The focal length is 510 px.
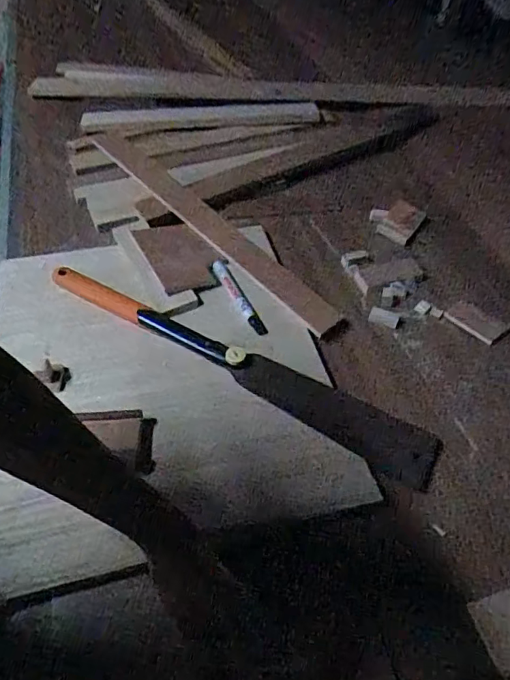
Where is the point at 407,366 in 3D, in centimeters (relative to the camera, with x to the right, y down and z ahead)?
(20.7, 3.6, 69.9)

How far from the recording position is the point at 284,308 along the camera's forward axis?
29.20 inches

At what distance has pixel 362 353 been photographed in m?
0.705

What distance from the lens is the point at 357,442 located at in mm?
613

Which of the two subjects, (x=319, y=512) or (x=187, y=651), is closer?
(x=187, y=651)

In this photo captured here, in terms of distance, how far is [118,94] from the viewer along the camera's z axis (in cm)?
117.0

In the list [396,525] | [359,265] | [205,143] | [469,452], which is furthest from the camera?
[205,143]

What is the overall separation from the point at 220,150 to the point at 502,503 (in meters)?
0.790

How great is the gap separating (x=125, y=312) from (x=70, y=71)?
2.511 feet

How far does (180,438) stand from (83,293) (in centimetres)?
28.1

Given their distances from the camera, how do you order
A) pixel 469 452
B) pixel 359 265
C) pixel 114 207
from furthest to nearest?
pixel 114 207 → pixel 359 265 → pixel 469 452

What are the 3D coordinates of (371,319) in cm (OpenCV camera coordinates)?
(16.9, -3.0, 74.5)

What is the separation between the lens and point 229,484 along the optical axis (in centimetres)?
57.7

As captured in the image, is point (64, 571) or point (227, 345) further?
point (227, 345)

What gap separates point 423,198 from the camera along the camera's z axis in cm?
82.2

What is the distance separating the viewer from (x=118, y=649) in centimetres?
49.6

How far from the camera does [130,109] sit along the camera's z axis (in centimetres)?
112.4

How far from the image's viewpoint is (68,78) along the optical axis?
1187 mm

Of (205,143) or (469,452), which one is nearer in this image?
(469,452)

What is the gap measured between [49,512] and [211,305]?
340 millimetres

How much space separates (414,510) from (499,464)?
0.411 ft

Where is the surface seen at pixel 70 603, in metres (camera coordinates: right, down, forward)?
(-0.182, 0.259, 0.505)

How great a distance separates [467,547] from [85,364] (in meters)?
0.507
